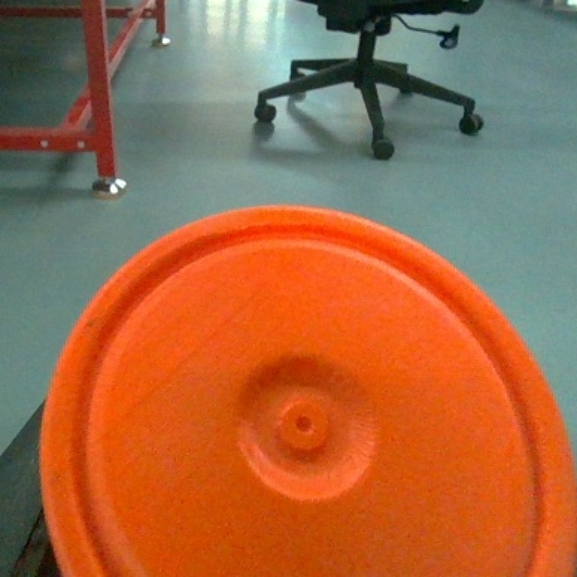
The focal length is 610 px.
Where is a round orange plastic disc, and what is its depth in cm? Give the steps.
Pixel: (291, 397)
Edge pixels: (49, 392), (550, 392)
Apparent size = 550 − 49 = 501 px
Actual size ≈ 5.3 cm
Depth = focal length × actual size / apparent size = 610 × 5.3 / 501 = 6.5 cm
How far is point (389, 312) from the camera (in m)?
0.065
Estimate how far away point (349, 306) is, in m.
0.065
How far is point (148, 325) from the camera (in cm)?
6.6
